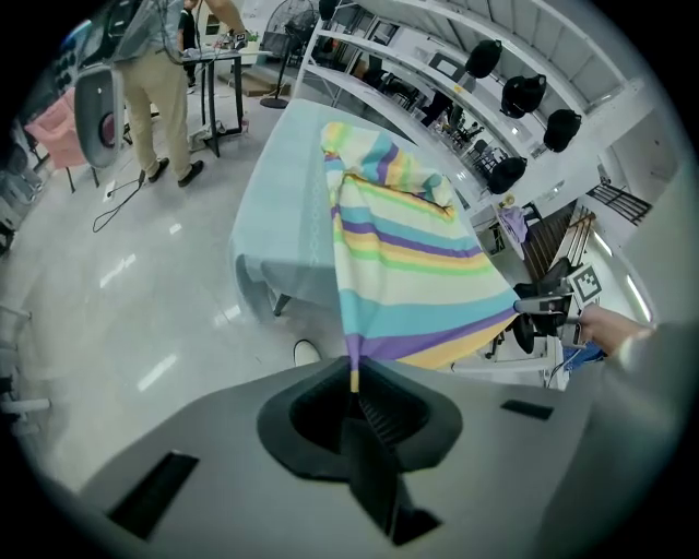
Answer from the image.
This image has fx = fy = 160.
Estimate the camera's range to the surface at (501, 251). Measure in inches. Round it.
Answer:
52 inches
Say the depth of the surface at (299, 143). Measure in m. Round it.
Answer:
0.27 metres
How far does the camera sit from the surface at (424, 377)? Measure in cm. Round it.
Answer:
7 centimetres
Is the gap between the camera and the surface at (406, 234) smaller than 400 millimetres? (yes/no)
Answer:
yes
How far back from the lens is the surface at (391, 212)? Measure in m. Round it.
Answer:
0.28 metres
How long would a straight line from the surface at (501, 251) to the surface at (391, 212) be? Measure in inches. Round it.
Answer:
72 inches
